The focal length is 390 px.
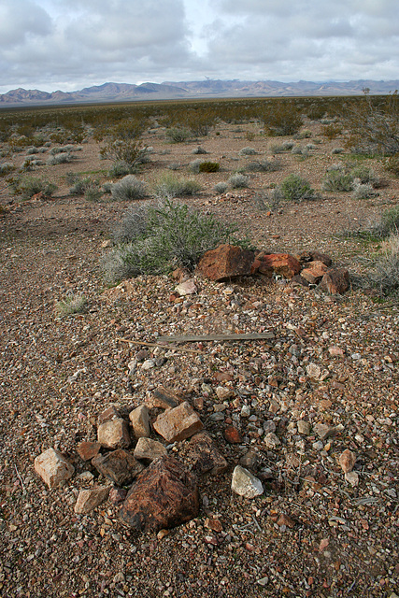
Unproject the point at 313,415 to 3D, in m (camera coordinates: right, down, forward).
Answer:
(0.85, 0.86, 2.94)

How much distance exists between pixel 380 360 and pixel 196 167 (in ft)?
38.2

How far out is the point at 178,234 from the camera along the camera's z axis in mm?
5109

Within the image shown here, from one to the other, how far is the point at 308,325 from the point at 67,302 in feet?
9.82

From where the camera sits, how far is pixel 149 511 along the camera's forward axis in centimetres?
220

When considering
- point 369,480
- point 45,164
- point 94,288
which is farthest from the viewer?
point 45,164

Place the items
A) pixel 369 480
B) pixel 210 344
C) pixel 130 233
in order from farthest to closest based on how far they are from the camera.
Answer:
pixel 130 233
pixel 210 344
pixel 369 480

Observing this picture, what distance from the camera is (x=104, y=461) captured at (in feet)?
8.38

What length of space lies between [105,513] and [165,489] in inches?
15.4

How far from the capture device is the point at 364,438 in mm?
2723

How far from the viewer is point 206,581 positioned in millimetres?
1948

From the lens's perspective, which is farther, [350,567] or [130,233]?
[130,233]

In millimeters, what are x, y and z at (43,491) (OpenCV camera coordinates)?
(-973, 1204, 2463)

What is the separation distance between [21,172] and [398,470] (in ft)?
58.4

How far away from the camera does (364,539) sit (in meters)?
2.11

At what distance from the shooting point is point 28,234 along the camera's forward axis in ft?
27.0

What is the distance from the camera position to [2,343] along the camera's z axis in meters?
4.28

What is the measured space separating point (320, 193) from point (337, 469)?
844 centimetres

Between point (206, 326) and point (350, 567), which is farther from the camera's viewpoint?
point (206, 326)

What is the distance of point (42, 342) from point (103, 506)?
7.62 feet

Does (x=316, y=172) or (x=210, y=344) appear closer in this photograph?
(x=210, y=344)

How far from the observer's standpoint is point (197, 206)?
9.28 metres

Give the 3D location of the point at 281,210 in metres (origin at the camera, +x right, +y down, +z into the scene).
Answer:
(1.78, -1.91, 8.52)
